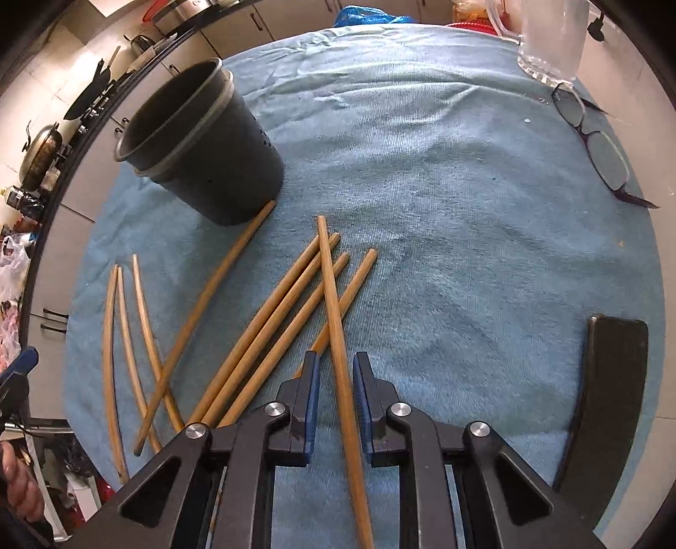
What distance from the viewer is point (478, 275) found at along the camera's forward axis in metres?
0.13

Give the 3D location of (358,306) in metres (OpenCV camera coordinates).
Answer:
(0.013, 0.008, 0.140)

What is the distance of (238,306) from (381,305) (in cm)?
9.0

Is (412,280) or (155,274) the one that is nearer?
(412,280)

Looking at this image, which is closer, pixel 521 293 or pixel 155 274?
pixel 521 293

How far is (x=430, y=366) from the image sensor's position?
12.3 centimetres

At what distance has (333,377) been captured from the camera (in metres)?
0.13

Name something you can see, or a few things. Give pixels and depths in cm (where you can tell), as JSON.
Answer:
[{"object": "black phone", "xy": [608, 401]}, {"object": "glass pitcher", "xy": [549, 39]}, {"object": "upright dark utensil holder", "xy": [211, 160], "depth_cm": 11.6}, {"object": "blue cloth", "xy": [464, 210], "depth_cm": 13.7}]

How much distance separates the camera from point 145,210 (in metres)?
0.23

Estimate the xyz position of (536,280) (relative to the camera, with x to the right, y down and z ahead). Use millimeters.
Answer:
(117, -7, 116)

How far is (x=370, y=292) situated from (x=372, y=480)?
106 millimetres

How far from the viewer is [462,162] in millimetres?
144

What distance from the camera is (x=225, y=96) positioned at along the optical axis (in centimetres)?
9.6

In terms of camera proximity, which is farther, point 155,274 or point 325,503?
point 155,274

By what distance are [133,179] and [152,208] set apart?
0.12 m

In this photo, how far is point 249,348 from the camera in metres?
0.14

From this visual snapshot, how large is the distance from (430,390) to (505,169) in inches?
6.00

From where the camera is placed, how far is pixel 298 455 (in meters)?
0.07
